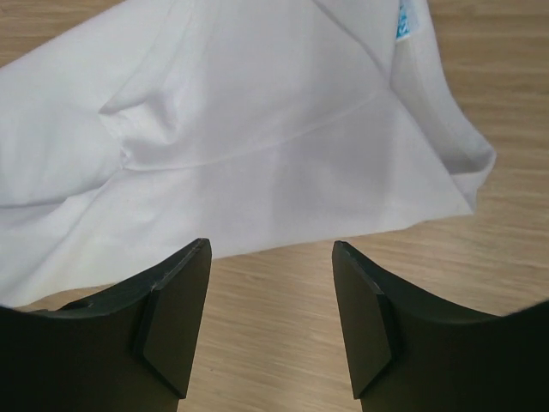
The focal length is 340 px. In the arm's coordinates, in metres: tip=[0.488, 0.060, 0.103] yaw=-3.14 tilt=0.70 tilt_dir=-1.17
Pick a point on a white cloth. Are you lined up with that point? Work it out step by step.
White cloth: pixel (249, 124)
Where the gripper would land if lowered straight down: (309, 205)
Gap right in the picture ≈ -0.044 m
Gap up in the picture ≈ 0.052 m
Picture right, in the arm's axes = (cos(yaw), sin(yaw)) = (cos(-3.14), sin(-3.14)) = (-1.000, -0.002)
Picture up, in the arm's axes = (-sin(yaw), cos(yaw)) = (0.002, -1.000)
Move = gap right × picture right + gap up × picture up = -0.044 × (-1.000, -0.002) + 0.052 × (0.002, -1.000) = (0.044, -0.052) m
Goal = tip + move = (0.488, 0.060) + (0.044, -0.052) = (0.532, 0.008) m
Distance to move = √(0.044² + (-0.052)²) = 0.068 m
Lined up (within 0.02 m)? 0.068 ≥ 0.02, so no
